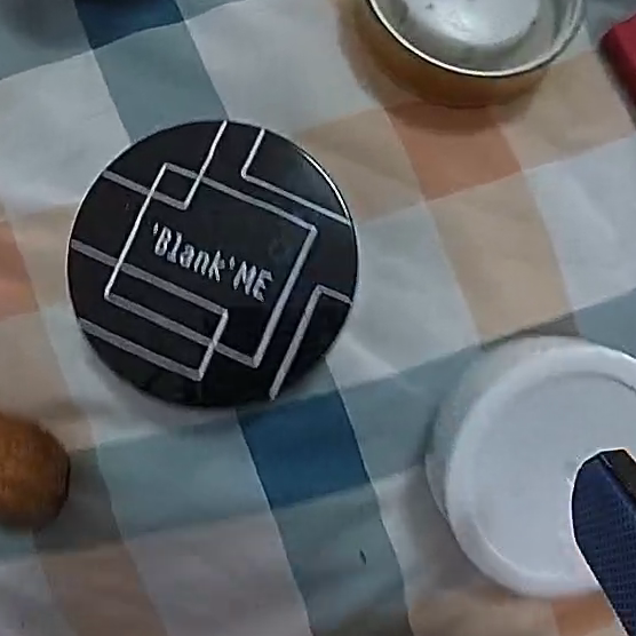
Which of the white round lid at column 557, row 461 or the black round disc at column 215, row 264 would come nearer the other if slid leftward in the camera's view?
the white round lid
Which way would a fan aimed from the white round lid at column 557, row 461 at the black round disc at column 215, row 264 push the air, left or right as seen by the camera?
left
